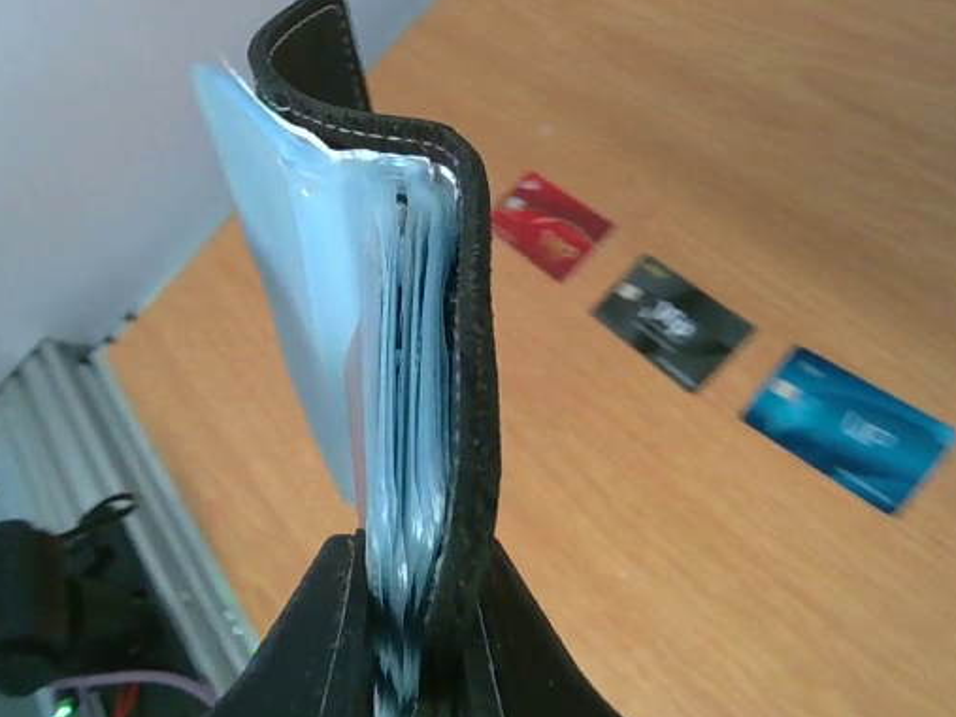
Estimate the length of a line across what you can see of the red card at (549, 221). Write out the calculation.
Physical span ≈ 5.1 cm
Endpoints: (525, 253), (569, 196)
Apparent span = √((569 − 525)² + (253 − 196)²) = 72 px
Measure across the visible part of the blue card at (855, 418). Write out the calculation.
Physical span ≈ 5.1 cm
Endpoints: (823, 471), (875, 388)
Apparent span = √((875 − 823)² + (471 − 388)²) = 98 px
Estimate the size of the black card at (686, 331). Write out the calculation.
Physical span ≈ 7.9 cm
Endpoints: (622, 281), (723, 360)
Apparent span = √((723 − 622)² + (360 − 281)²) = 128 px
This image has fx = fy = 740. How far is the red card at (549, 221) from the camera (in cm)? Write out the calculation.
Distance from the camera = focal length × physical span ÷ apparent span = 740 × 5.1 ÷ 72 = 52.4 cm
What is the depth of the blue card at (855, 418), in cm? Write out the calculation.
Distance from the camera = focal length × physical span ÷ apparent span = 740 × 5.1 ÷ 98 = 38.5 cm
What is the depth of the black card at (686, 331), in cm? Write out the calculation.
Distance from the camera = focal length × physical span ÷ apparent span = 740 × 7.9 ÷ 128 = 45.7 cm
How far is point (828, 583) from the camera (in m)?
0.356
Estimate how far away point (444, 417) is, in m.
0.084
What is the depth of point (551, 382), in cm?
46.6
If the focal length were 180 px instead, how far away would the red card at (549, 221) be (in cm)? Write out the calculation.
Distance from the camera = focal length × physical span ÷ apparent span = 180 × 5.1 ÷ 72 = 12.7 cm
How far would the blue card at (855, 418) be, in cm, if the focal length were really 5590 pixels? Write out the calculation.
Distance from the camera = focal length × physical span ÷ apparent span = 5590 × 5.1 ÷ 98 = 290.9 cm
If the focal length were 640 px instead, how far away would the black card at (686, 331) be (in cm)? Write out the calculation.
Distance from the camera = focal length × physical span ÷ apparent span = 640 × 7.9 ÷ 128 = 39.5 cm
